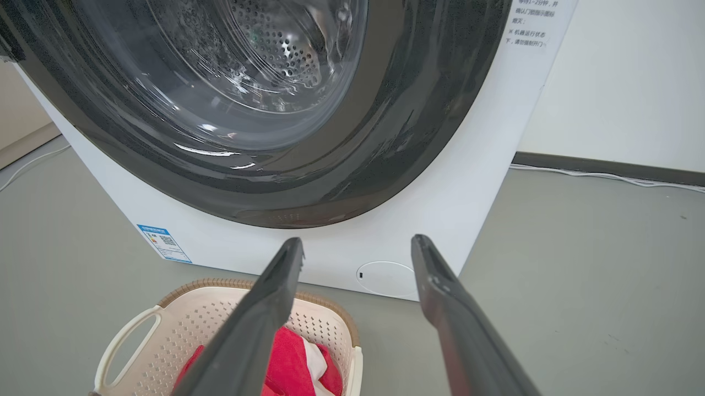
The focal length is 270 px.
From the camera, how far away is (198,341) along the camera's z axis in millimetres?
447

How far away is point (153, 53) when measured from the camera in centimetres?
30.9

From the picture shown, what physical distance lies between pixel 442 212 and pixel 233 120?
296 millimetres

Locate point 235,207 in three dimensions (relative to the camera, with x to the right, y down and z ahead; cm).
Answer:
(-15.2, -1.6, 35.1)

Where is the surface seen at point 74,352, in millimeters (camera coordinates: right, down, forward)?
(-496, 237, 459)

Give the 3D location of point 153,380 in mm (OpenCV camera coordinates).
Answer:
(-285, 230, 377)

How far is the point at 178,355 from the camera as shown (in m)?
0.419

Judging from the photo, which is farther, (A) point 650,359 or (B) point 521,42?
(A) point 650,359

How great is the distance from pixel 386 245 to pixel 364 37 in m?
0.295

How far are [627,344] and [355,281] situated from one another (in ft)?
1.598

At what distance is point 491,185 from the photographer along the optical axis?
0.343m

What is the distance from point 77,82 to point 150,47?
9.3cm

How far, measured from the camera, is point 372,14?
21.2 centimetres

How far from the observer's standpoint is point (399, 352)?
469 millimetres

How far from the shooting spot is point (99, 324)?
50.0 cm

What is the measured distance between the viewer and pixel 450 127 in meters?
0.249

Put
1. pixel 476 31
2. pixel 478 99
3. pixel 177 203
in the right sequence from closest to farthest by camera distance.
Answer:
pixel 476 31 < pixel 478 99 < pixel 177 203

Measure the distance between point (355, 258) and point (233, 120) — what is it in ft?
0.916

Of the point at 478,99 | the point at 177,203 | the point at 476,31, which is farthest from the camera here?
the point at 177,203

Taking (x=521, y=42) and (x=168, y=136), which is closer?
(x=521, y=42)

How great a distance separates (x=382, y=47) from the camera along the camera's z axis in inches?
8.78

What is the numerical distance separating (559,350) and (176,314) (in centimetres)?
62.7

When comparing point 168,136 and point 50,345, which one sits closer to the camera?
point 168,136
